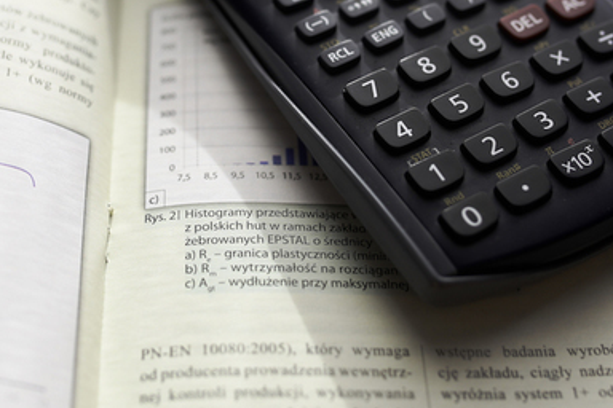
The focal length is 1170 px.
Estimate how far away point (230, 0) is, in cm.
29.2
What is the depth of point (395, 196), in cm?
25.6
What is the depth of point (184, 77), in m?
0.30
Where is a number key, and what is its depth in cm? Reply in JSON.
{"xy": [470, 215], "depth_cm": 25.1}
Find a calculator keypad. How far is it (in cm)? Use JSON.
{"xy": [462, 54], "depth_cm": 27.6}
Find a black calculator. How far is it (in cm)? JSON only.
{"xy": [411, 15], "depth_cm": 28.3}
